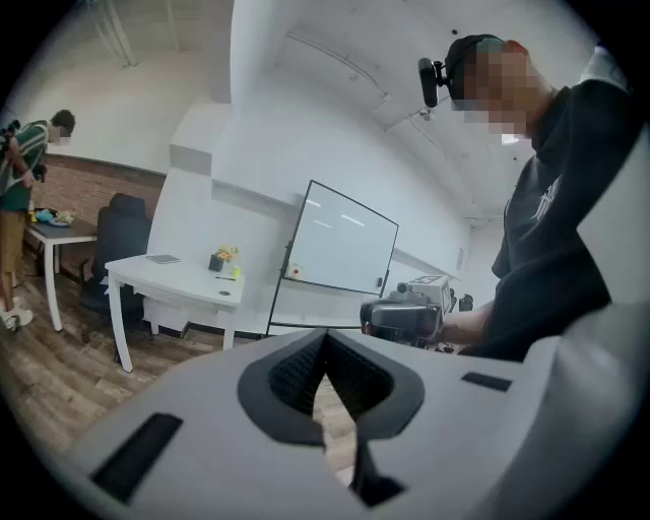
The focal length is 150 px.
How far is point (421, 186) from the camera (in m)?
2.116
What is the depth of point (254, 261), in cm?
140.2
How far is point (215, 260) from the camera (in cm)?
101.7
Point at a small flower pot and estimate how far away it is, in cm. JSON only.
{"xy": [215, 266], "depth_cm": 102.2}
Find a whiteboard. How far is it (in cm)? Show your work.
Location: (341, 248)
Endpoints: (332, 286), (354, 201)
Span in the image = sqrt((354 - 332)^2 + (286 - 201)^2) = 88 px
Actual span: about 86.0 cm
Distance from the camera = focal length * actual span / span in the image = 150 * 86.0 / 88 = 146.6 cm
